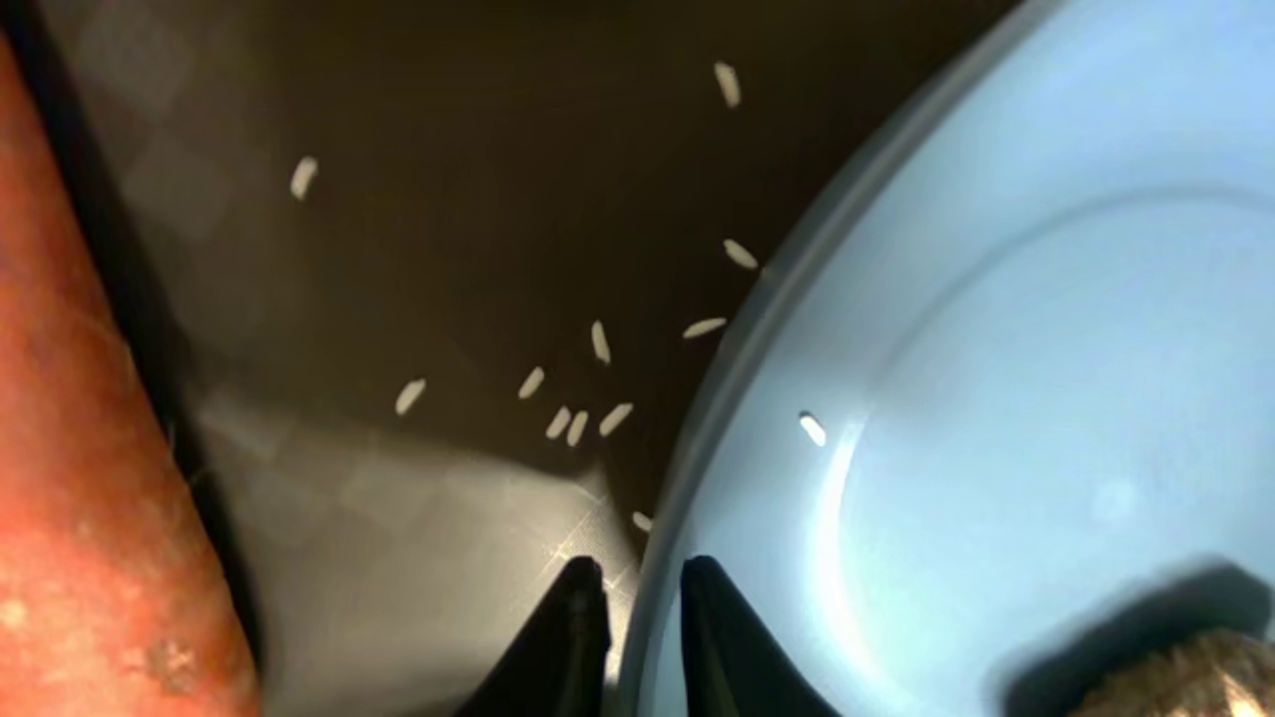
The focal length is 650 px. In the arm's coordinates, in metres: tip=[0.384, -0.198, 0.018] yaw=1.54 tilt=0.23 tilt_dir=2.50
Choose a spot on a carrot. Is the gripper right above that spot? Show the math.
Carrot: at (122, 634)
Going straight down, the gripper lands at: (620, 517)
Error right in the image ≈ -0.070 m
Error up in the image ≈ -0.001 m
Image right, in the arm's axes = (cos(yaw), sin(yaw)) = (cos(1.54), sin(1.54)) = (0.031, 1.000)
Image up, in the arm's axes = (-sin(yaw), cos(yaw)) = (-1.000, 0.031)
Move = error right × image right + error up × image up = -0.070 × (0.031, 1.000) + (-0.001) × (-1.000, 0.031) = (-0.001, -0.070) m
New position = tip + move = (0.384, -0.198) + (-0.001, -0.070) = (0.383, -0.268) m
Length of the move = √((-0.001)² + (-0.070)²) = 0.070 m
Lined up (within 0.02 m)? 0.070 ≥ 0.02, so no
